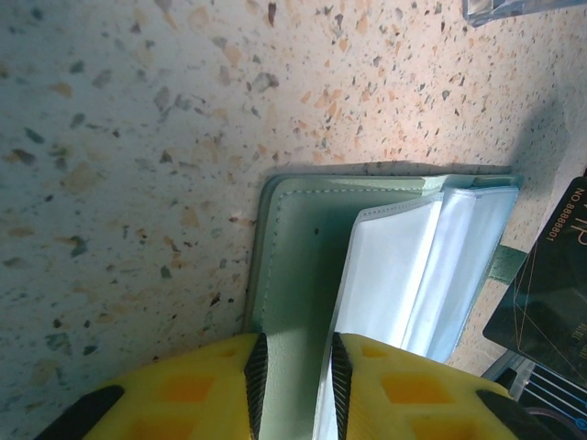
For the fingers to line up with the black card located at x=550, y=284, the hand should shift 4 inches to the right.
Depth aside, aligning with the card holder located at x=293, y=247 needs a move of 0 inches to the left and 1 inch up.
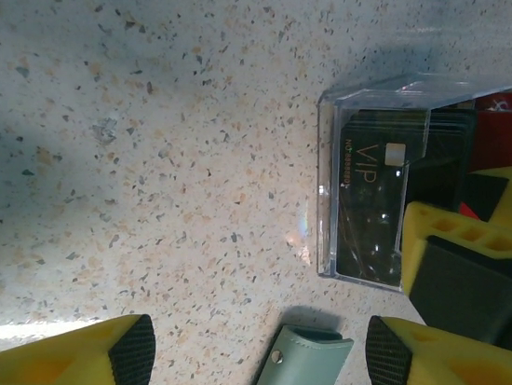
Depth aside, aligning with the card holder located at x=297, y=383 needs a move of 1 inch to the right and 4 inches down.
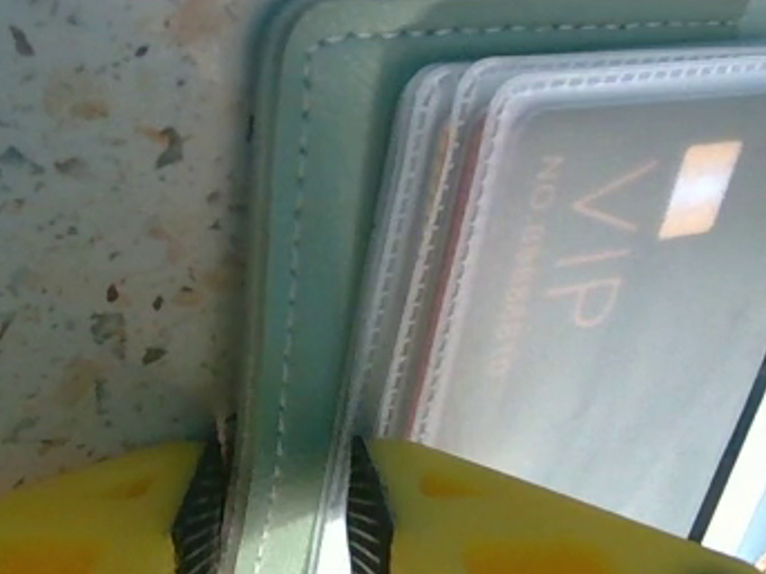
Depth aside, aligning with the VIP card located at x=653, y=300 needs a move of 2 inches to the right and 0 inches up.
